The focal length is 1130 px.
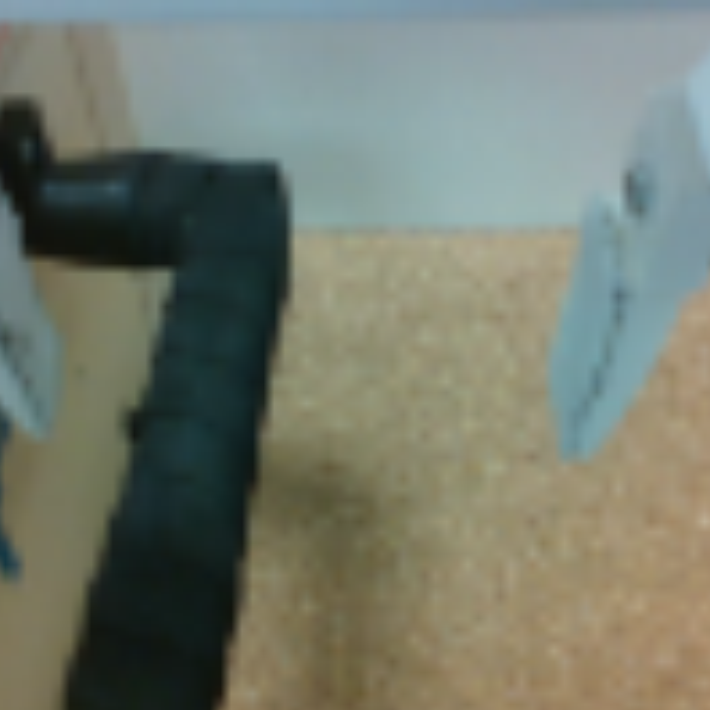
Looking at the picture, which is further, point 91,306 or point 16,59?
point 91,306

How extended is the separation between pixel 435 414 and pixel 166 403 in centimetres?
21.1

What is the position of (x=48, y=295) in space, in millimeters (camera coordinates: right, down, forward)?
(-94, -18, 346)

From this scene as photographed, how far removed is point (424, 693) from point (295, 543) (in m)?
0.076

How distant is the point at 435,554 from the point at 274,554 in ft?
0.193

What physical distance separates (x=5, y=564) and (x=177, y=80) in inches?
11.28

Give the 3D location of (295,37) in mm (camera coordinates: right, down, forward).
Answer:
(-27, -143, 514)

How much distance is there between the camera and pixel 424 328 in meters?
0.488

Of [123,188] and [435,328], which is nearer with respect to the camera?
[123,188]

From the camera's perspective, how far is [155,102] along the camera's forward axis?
543 millimetres

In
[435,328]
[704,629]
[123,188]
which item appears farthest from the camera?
[435,328]

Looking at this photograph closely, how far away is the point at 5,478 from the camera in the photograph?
0.318 meters

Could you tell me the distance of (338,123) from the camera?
53.1 cm

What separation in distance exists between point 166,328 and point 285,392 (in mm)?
194

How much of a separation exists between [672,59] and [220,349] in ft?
1.024

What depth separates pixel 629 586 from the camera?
39.2 centimetres

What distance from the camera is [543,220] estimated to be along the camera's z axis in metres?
0.535

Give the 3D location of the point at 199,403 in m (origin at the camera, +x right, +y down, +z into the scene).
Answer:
(-0.036, 0.011, 0.257)

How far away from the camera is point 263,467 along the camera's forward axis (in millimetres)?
440

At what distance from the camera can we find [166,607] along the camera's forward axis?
0.220m

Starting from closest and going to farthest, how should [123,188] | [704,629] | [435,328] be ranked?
[123,188]
[704,629]
[435,328]

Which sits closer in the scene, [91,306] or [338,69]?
[91,306]

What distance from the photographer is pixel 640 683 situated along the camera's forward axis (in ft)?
1.204
